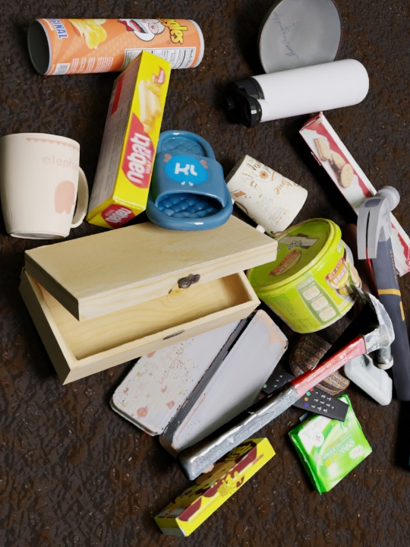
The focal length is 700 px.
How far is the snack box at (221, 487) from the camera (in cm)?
82.2
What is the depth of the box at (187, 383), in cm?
86.2
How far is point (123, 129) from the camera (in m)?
0.81
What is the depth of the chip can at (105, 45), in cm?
87.3
